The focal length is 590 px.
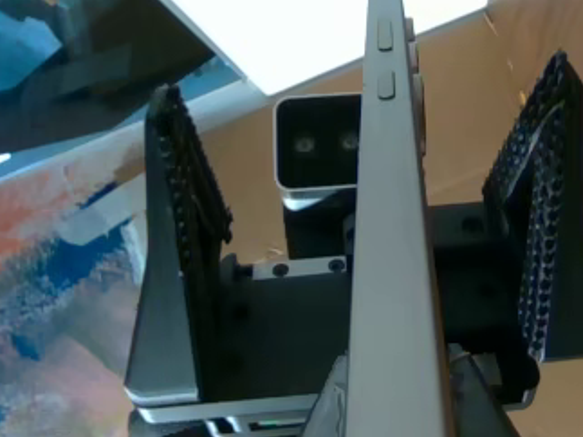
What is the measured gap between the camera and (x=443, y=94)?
808mm

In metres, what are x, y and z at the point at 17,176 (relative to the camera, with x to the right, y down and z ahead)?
(-0.387, -0.063, 0.909)

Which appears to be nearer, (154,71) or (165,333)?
(165,333)

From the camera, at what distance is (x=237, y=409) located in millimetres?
162

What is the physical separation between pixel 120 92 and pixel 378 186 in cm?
74.7

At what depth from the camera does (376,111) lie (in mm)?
118

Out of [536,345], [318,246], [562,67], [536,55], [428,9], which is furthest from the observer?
[428,9]

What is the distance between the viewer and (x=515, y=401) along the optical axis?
167 mm

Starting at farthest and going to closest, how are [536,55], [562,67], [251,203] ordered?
1. [251,203]
2. [536,55]
3. [562,67]

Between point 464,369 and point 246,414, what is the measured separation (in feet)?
0.283

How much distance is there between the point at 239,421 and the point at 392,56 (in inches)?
4.10

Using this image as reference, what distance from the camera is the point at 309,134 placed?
22.8 cm

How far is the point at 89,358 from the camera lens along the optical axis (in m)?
0.872

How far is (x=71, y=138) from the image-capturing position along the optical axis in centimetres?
90.9

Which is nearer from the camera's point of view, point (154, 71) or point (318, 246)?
point (318, 246)

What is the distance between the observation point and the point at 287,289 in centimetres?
19.3

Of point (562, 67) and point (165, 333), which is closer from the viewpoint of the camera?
point (562, 67)

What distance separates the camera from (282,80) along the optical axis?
2.838 feet

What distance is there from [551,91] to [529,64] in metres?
0.643

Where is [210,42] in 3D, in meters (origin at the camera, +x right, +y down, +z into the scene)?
(-0.094, -0.210, 0.711)

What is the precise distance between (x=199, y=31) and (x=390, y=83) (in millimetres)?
598

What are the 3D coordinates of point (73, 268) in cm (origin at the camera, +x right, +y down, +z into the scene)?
(-29.9, 6.8, 88.3)

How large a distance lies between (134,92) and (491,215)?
0.686 m
